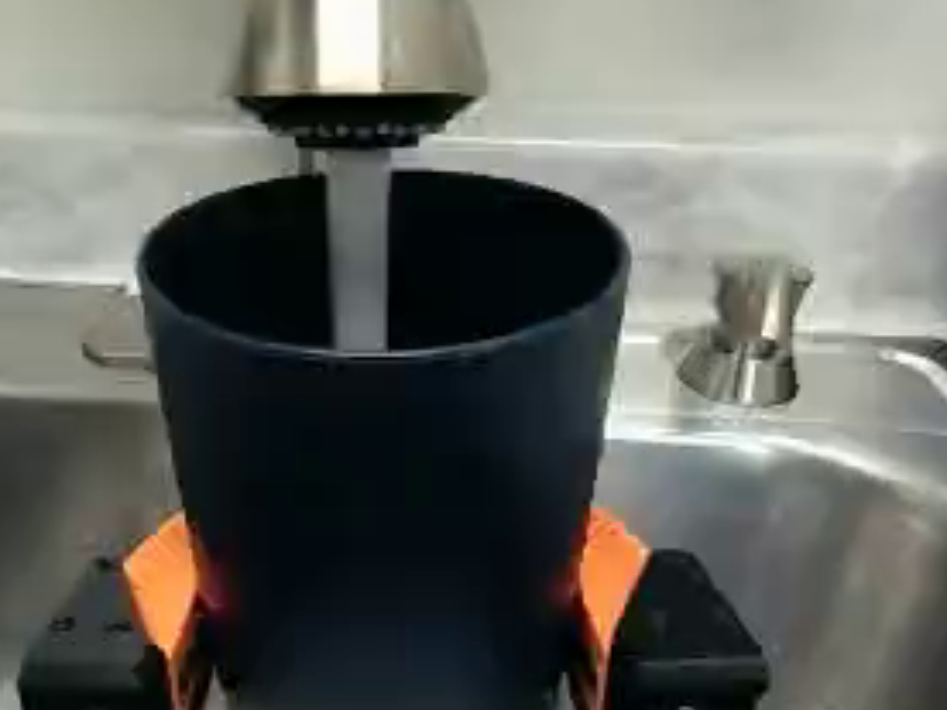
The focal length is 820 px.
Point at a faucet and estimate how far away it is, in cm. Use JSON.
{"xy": [735, 361], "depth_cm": 37.7}
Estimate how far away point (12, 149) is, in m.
0.473
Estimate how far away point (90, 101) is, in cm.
47.7
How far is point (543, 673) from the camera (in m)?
0.127
